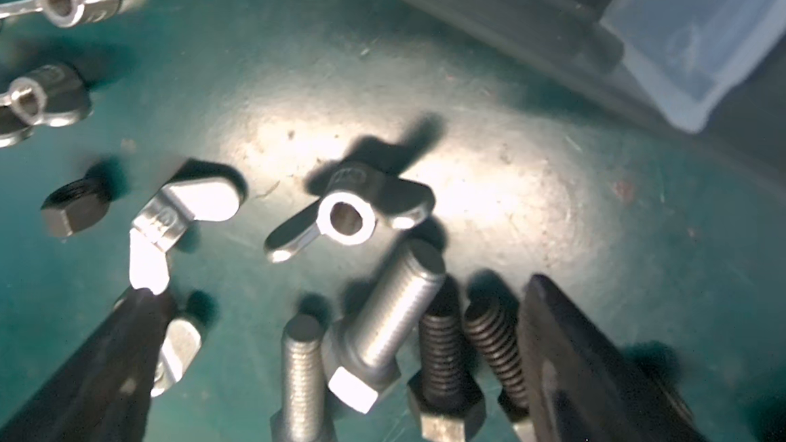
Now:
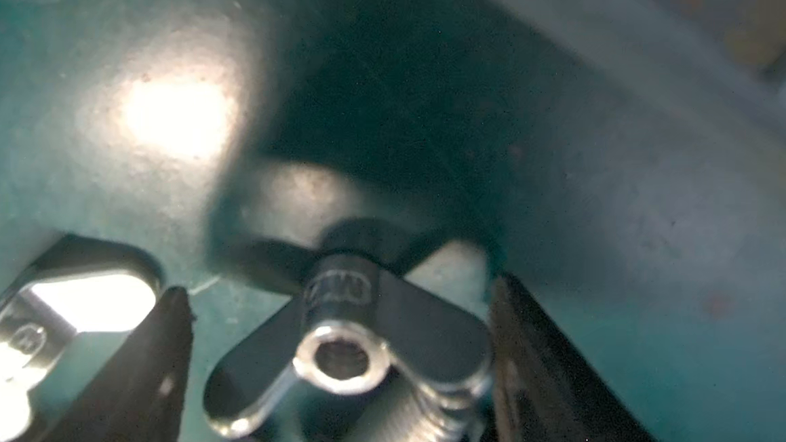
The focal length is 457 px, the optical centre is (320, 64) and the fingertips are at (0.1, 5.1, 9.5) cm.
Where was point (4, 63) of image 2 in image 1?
[153, 49]
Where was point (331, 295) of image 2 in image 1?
[339, 179]
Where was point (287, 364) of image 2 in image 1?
[312, 223]
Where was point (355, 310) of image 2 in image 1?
[353, 186]
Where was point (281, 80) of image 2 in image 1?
[302, 44]
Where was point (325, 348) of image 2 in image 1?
[335, 212]
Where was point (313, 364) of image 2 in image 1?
[329, 223]
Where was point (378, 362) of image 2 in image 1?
[368, 219]
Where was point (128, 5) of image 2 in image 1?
[216, 7]
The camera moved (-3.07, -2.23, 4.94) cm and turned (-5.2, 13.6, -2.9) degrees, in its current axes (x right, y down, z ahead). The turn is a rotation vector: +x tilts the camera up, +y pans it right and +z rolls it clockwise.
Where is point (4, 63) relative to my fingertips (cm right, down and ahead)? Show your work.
Same point in image 1: (153, 49)
Lens distortion: small
Corrected for the turn = (153, 49) rotated by (5.2, -13.6, 2.9) degrees = (16, -10)
Parallax in y = -10 − 63 = -73 px
Pixels from centre = -10 − 64 = -74 px
Depth = (focal length × move down − pixels from centre × move ahead) ÷ parallax = (457 × (-2.23) − (-74) × 4.94) ÷ (-73) = (-1019.11 − (-365.56)) ÷ (-73) = -653.55 ÷ (-73) = 9.0 cm
Right of the camera = (x − centre x) × depth ÷ focal length = (4 − 320) × 9.0 ÷ 457 = -6.2 cm
Down from the camera = (y − centre y) × depth ÷ focal length = (63 − 64) × 9.0 ÷ 457 = 0.0 cm
From the fingertips = (right, down, depth) − fingertips = (-6.2, 0.0, 9.0) − (0.1, 5.1, 9.5) = (-6.3, -5.1, -0.5) cm
Between the fingers? no
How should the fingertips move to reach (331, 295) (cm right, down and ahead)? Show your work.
Same point in image 1: (339, 179)
Lens distortion: small
Corrected for the turn = (339, 179) rotated by (5.2, -13.6, 2.9) degrees = (225, 135)
Parallax in y = 135 − 295 = -160 px
Pixels from centre = 135 − 64 = 71 px
Depth = (focal length × move down − pixels from centre × move ahead) ÷ parallax = (457 × (-2.23) − 71 × 4.94) ÷ (-160) = (-1019.11 − 350.74) ÷ (-160) = -1369.85 ÷ (-160) = 8.6 cm
Right of the camera ≈ 0.2 cm
Down from the camera ≈ 4.1 cm
From the fingertips = (right, down, depth) − fingertips = (0.2, 4.1, 8.6) − (0.1, 5.1, 9.5) = (0.1, -1.0, -0.9) cm
Between the fingers? maybe
